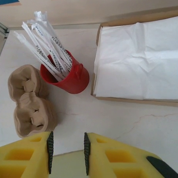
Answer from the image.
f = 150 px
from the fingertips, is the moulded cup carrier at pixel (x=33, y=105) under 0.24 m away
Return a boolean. false
